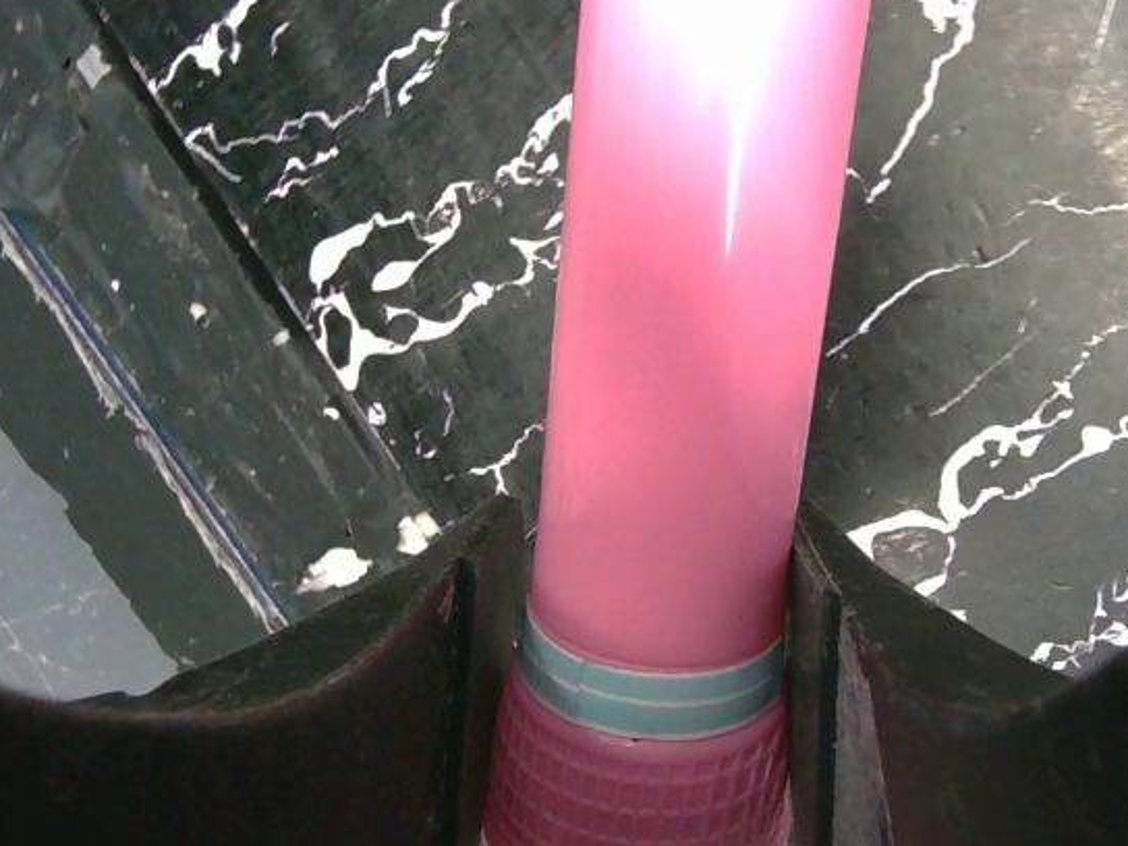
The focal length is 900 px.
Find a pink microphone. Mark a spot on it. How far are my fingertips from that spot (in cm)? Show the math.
Where the fingertips would meet: at (646, 516), depth ≈ 14.9 cm
Pink microphone: at (639, 809), depth ≈ 10.8 cm
Ahead = object depth - fingertip depth = 10.8 - 14.9 = -4.1 cm
Right of the fingertips ≈ 0.1 cm
Down from the fingertips ≈ 3.0 cm
Total distance = sqrt(ahead^2 + right^2 + down^2) = sqrt((-4.1)^2 + 0.1^2 + 3.0^2) = 5.1 cm
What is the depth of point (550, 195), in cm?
23.2
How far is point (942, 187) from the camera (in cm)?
20.9
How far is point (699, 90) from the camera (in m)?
0.096
